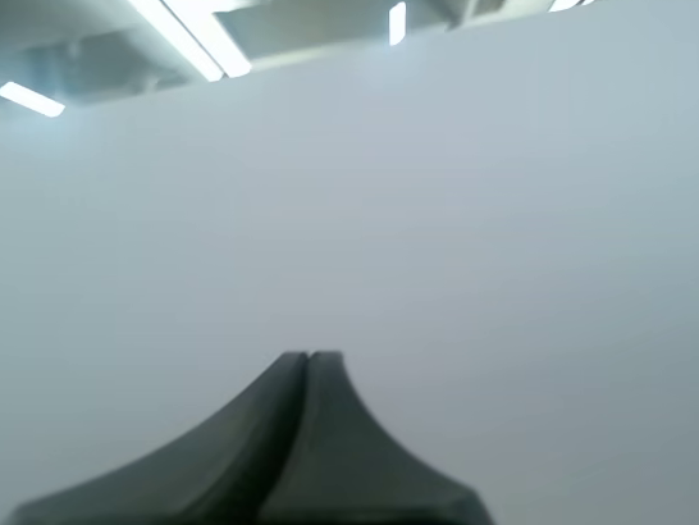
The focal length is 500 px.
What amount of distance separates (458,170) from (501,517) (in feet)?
0.892

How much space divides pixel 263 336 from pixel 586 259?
25.9 centimetres

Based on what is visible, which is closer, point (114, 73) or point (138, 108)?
point (138, 108)

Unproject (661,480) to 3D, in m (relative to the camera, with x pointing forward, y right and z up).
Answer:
(0.364, 0.237, -0.166)

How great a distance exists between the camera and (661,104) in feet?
1.165

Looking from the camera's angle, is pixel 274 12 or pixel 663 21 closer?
pixel 663 21

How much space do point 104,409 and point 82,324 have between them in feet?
0.242

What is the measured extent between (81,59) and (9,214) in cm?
283.4

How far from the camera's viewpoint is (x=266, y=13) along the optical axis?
2259mm

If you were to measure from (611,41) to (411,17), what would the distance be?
261.8cm

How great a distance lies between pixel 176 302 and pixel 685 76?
0.429 meters

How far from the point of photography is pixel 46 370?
17.00 inches

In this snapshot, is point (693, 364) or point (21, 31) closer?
point (693, 364)

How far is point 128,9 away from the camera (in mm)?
2034

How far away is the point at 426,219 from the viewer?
382mm

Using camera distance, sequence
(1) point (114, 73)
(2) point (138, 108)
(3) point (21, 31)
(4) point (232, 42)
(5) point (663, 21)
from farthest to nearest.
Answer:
1. (1) point (114, 73)
2. (4) point (232, 42)
3. (3) point (21, 31)
4. (2) point (138, 108)
5. (5) point (663, 21)

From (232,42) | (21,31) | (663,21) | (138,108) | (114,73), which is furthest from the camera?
(114,73)

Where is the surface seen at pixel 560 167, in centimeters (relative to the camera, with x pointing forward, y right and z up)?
(36.7, 15.8, 7.2)

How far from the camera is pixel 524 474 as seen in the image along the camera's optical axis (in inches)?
14.87

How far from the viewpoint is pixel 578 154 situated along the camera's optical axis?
365 mm

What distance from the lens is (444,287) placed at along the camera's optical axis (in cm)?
38.1

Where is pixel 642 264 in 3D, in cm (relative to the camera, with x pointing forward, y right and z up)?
(36.2, 21.9, -0.1)

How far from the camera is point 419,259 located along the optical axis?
1.256ft
